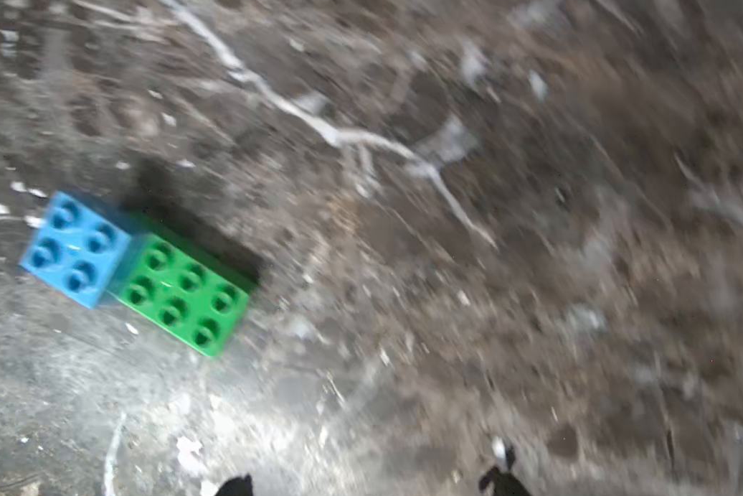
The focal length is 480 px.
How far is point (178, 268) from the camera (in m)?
0.21
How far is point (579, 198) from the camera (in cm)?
22.2
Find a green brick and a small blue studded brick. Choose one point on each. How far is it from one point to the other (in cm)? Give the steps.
Green brick: at (177, 288), depth ≈ 20.7 cm
Small blue studded brick: at (77, 250), depth ≈ 18.8 cm
Offset across the image ≈ 3.6 cm
Depth offset = 20.7 − 18.8 = 1.9 cm
Straight-line distance = √(offset across the image² + depth offset²) = √(3.6² + 1.9²) = 4.1 cm
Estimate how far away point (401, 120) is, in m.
0.22
